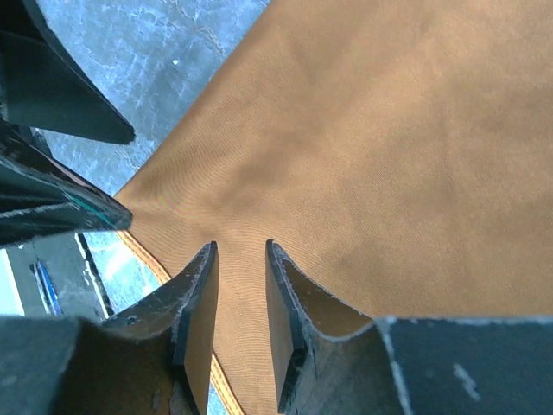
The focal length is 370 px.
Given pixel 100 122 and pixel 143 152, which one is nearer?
pixel 100 122

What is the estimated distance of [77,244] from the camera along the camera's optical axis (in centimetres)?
30.6

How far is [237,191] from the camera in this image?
21.9 centimetres

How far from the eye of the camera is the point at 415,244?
0.17 meters

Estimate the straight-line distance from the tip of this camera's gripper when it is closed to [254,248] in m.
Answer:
0.06

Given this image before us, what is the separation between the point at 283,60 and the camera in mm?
205

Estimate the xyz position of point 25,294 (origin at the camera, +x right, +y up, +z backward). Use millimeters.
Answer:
(-244, -85, -342)

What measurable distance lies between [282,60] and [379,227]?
10.4 cm

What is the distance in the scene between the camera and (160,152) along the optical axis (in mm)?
254

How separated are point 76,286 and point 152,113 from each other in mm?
163

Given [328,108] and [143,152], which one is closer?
[328,108]

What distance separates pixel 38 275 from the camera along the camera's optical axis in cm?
32.8

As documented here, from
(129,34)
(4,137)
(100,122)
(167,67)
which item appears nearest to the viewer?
(4,137)

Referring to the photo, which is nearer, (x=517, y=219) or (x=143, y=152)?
(x=517, y=219)

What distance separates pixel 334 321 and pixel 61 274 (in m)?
0.32

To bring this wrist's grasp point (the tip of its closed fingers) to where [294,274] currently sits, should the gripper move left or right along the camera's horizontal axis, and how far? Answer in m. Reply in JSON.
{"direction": "right", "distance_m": 0.019}

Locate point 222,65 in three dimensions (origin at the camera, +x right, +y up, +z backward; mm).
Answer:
(-34, 88, -228)

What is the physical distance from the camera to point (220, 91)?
8.98 inches

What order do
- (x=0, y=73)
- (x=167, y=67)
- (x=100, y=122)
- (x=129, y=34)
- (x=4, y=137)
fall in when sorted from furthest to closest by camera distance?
(x=129, y=34) > (x=167, y=67) > (x=100, y=122) > (x=0, y=73) > (x=4, y=137)

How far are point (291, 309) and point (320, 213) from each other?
0.11 m

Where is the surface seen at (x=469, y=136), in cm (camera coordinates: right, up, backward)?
(8.0, 3.0, -16.2)

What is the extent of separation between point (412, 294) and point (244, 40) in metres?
0.17

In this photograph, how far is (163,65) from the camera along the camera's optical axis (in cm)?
25.8

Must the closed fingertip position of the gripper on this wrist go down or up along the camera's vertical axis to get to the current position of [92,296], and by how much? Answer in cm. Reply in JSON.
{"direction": "down", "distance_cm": 5.5}

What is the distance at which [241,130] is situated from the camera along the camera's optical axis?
8.60 inches

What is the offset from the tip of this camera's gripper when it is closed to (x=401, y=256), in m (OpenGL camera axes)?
(0.070, -0.005, -0.023)
